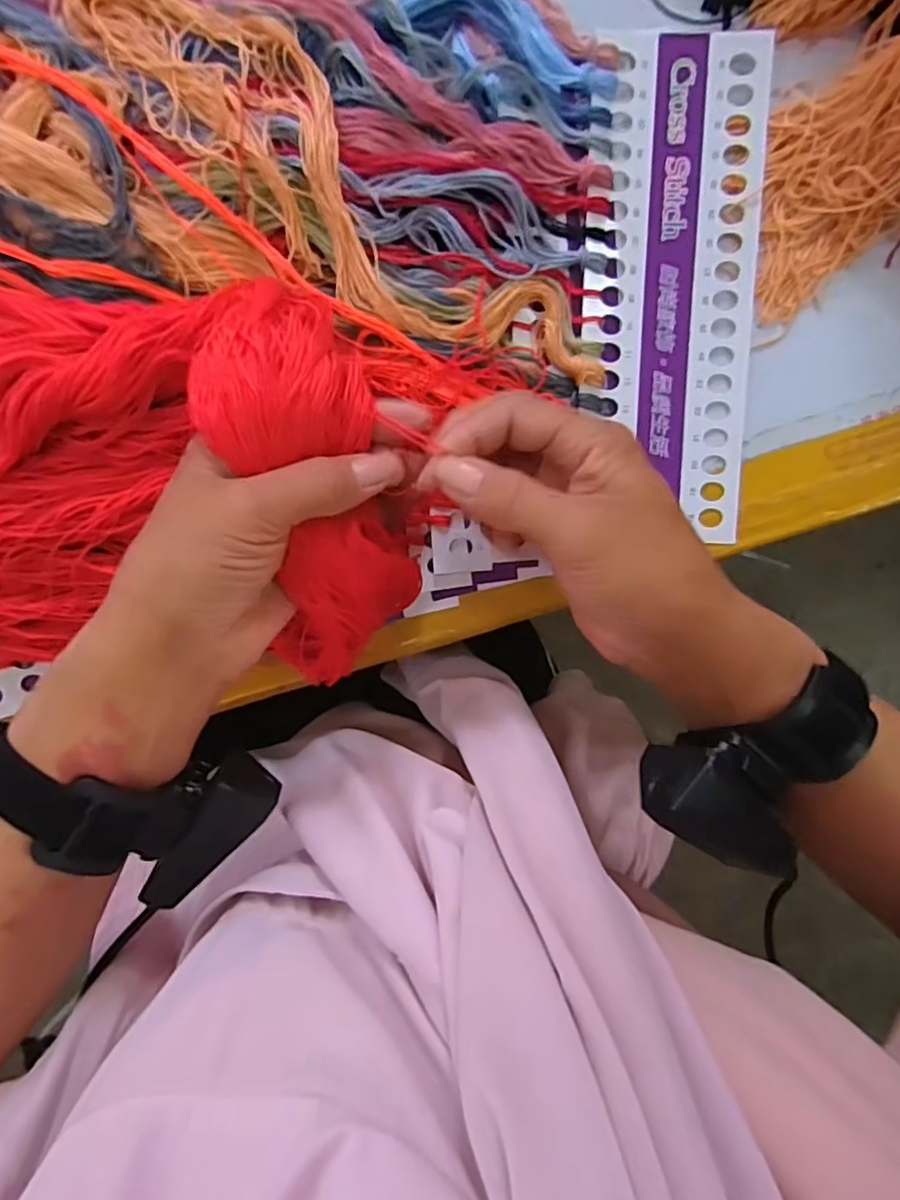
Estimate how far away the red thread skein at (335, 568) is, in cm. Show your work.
Endpoints: (238, 290), (364, 647)
Physical span ≈ 16.2 cm
Span in pixels = √((364 - 238)² + (647 - 290)²) = 379 px
Focal length ≈ 610 px
Depth = focal length · physical span / span in pixels = 610 · 16.2 / 379 = 26.1 cm
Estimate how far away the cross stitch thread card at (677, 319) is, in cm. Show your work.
Endpoints: (749, 32), (710, 544)
Physical span ≈ 25.6 cm
Span in pixels = √((749 - 710)² + (544 - 32)²) = 513 px
Depth = focal length · physical span / span in pixels = 610 · 25.6 / 513 = 30.4 cm
